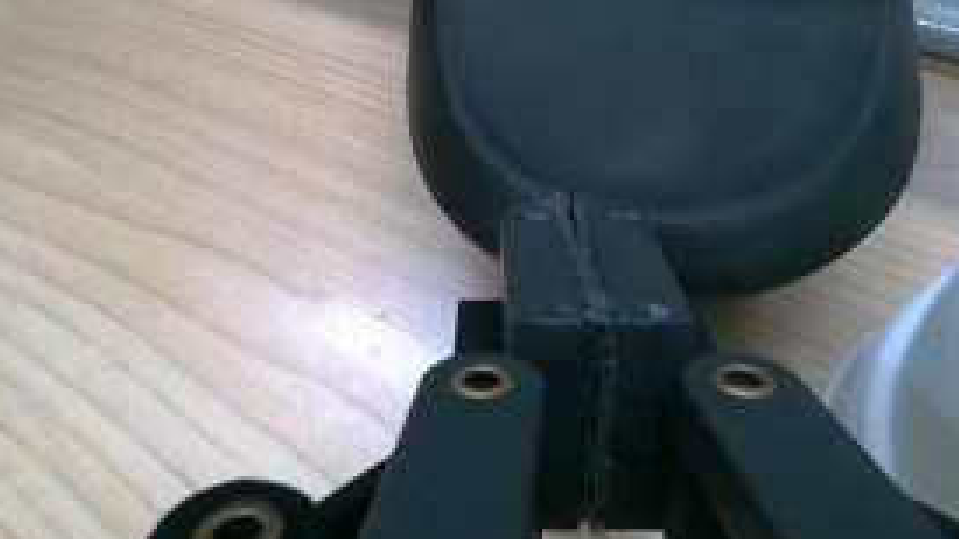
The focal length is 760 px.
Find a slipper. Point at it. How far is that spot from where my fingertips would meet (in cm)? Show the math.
Where the fingertips would meet: pixel (565, 264), depth ≈ 11.2 cm
Slipper: pixel (663, 61), depth ≈ 12.4 cm
Forward = object depth − fingertip depth = 12.4 − 11.2 = 1.2 cm
Right of the fingertips ≈ 1.7 cm
Down from the fingertips ≈ -3.2 cm
Total distance = √(forward² + right² + down²) = √(1.2² + 1.7² + (-3.2)²) = 3.8 cm
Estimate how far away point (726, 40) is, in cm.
12.5
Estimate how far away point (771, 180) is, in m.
0.099
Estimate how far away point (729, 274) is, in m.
0.097
